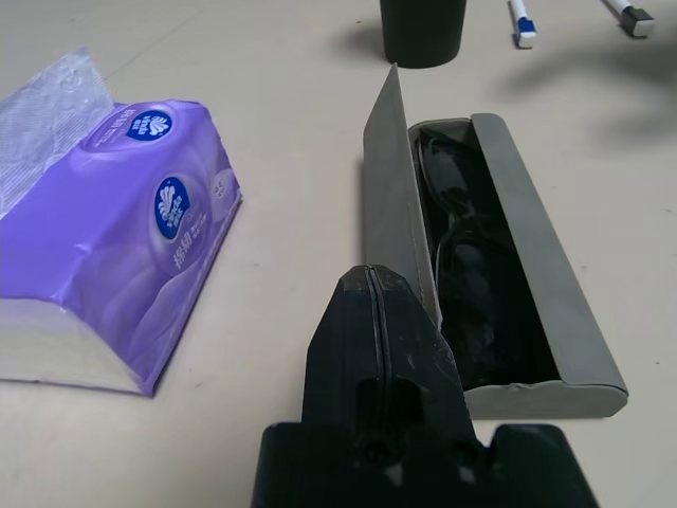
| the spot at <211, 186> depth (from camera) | 8 inches |
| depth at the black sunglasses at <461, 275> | 6 inches |
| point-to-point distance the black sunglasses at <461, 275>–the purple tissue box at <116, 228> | 5 inches |
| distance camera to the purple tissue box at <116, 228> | 6 inches |
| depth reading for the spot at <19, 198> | 6 inches |
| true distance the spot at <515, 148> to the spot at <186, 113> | 6 inches |
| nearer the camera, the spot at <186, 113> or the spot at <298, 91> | the spot at <186, 113> |
